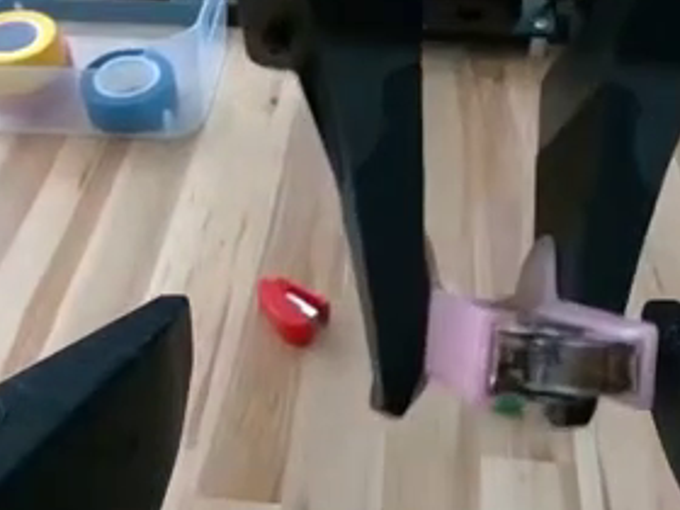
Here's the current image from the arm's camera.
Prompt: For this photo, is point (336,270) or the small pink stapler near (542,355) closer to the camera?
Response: the small pink stapler near (542,355)

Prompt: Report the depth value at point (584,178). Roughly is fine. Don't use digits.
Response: twelve centimetres

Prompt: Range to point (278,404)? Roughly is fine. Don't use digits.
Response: thirty-nine centimetres

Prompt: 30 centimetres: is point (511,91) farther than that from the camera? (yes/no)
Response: yes

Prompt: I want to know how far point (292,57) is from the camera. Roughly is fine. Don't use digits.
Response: fifteen centimetres

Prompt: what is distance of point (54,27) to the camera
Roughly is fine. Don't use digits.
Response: fifty-two centimetres

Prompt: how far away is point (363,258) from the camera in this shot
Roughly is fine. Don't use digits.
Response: twelve centimetres

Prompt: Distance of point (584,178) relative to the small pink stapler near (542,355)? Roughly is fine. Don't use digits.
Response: four centimetres

